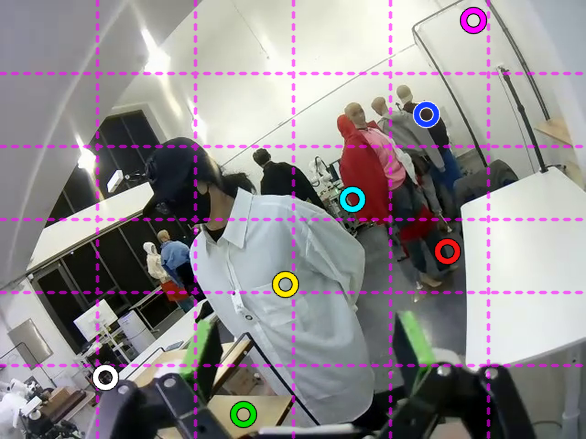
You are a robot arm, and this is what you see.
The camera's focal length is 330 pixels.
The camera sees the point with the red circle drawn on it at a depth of 2.95 meters.
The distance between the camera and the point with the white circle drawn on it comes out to 4.42 meters.
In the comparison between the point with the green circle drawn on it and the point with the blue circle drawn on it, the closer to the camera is the point with the green circle drawn on it.
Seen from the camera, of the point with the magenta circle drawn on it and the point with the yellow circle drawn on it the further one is the point with the magenta circle drawn on it.
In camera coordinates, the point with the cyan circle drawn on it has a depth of 2.52 meters.
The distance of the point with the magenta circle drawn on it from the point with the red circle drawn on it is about 2.40 meters.
